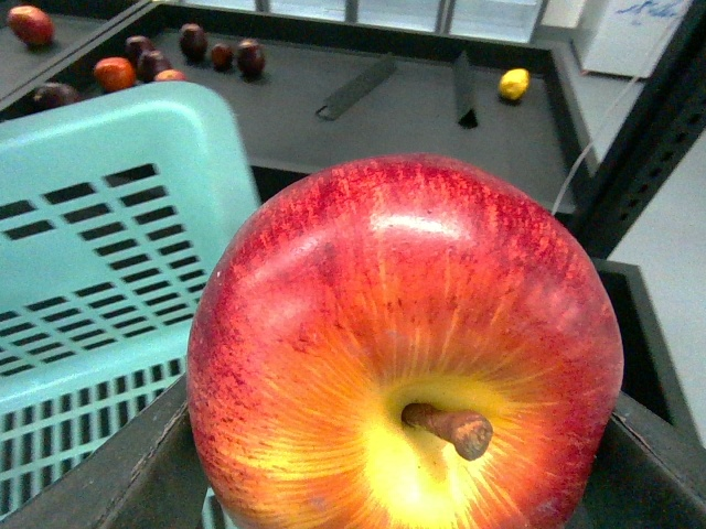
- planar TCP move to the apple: 0 cm right, then 3 cm up
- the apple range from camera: 6 cm
